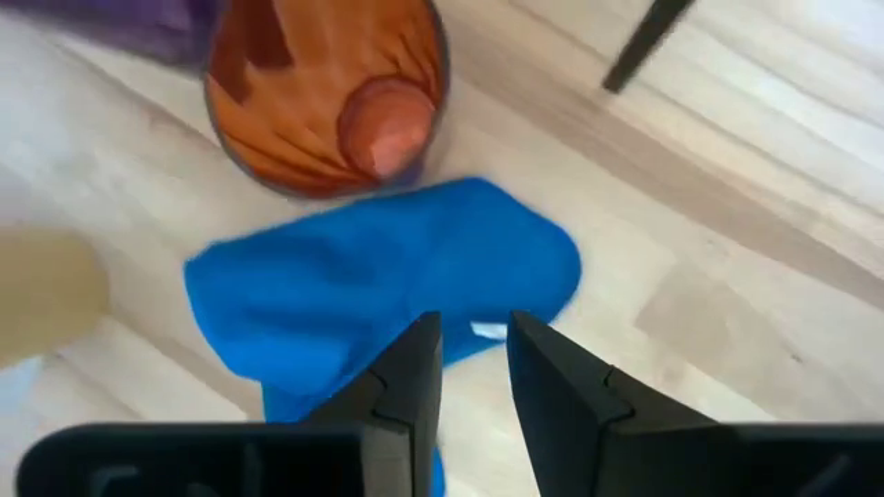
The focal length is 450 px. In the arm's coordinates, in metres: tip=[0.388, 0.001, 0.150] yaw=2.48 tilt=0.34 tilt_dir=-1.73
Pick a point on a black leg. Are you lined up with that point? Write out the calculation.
Black leg: pixel (630, 54)
Spot straight below the gripper: (500, 265)
Error right in the picture ≈ 0.058 m
Error up in the picture ≈ 0.100 m
Picture right, in the arm's axes = (cos(yaw), sin(yaw)) = (cos(2.48), sin(2.48)) = (-0.789, 0.614)
Picture up, in the arm's axes = (-sin(yaw), cos(yaw)) = (-0.614, -0.789)
Move = error right × picture right + error up × picture up = 0.058 × (-0.789, 0.614) + 0.100 × (-0.614, -0.789) = (-0.107, -0.043) m
Goal = tip + move = (0.388, 0.001) + (-0.107, -0.043) = (0.281, -0.042) m
Length of the move = √((-0.107)² + (-0.043)²) = 0.115 m
Lined up (within 0.02 m)? 0.115 ≥ 0.02, so no
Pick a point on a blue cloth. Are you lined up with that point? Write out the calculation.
Blue cloth: pixel (308, 290)
Spot straight below the gripper: (500, 265)
Error right in the picture ≈ -0.105 m
Error up in the picture ≈ -0.013 m
Picture right, in the arm's axes = (cos(yaw), sin(yaw)) = (cos(2.48), sin(2.48)) = (-0.789, 0.614)
Picture up, in the arm's axes = (-sin(yaw), cos(yaw)) = (-0.614, -0.789)
Move = error right × picture right + error up × picture up = -0.105 × (-0.789, 0.614) + (-0.013) × (-0.614, -0.789) = (0.091, -0.054) m
Goal = tip + move = (0.388, 0.001) + (0.091, -0.054) = (0.479, -0.053) m
Length of the move = √(0.091² + (-0.054)²) = 0.106 m
Lined up (within 0.02 m)? 0.106 ≥ 0.02, so no
